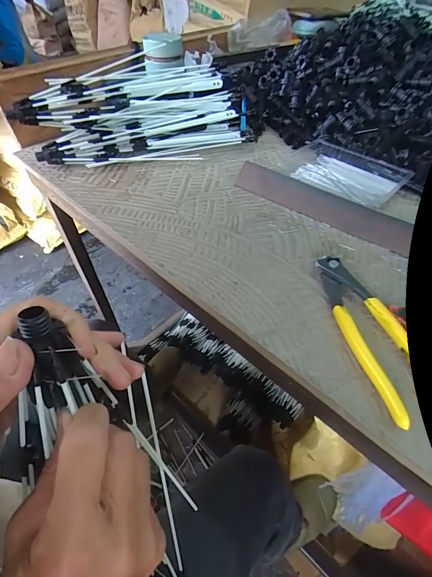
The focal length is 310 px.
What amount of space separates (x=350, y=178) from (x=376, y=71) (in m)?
0.199

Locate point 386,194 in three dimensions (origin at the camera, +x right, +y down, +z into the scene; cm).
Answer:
(21.6, -11.9, 39.6)

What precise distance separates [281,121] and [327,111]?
0.300 feet

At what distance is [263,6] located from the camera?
68.9 cm

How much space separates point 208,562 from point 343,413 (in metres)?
0.228

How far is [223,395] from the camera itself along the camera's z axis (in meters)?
0.913

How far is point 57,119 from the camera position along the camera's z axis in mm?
417

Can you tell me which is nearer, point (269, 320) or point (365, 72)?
point (269, 320)

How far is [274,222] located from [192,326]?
0.668 meters

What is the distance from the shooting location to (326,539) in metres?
0.733

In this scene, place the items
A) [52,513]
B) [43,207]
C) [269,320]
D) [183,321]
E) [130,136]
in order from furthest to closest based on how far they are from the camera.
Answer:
[43,207] → [183,321] → [130,136] → [269,320] → [52,513]

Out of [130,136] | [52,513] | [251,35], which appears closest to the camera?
[52,513]

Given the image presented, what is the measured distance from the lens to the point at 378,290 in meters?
0.309

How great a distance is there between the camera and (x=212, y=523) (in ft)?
1.097

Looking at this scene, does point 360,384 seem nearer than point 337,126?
Yes

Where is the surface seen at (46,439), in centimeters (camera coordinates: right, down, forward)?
(-8.7, 7.7, 16.0)

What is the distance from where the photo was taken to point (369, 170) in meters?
0.436

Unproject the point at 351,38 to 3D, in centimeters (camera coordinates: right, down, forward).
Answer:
(22.7, -41.8, 52.3)

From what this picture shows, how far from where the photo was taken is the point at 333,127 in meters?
0.485

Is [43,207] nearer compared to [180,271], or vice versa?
[180,271]

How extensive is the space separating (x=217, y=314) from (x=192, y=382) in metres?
0.717

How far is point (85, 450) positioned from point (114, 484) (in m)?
0.026

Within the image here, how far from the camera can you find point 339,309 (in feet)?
0.910
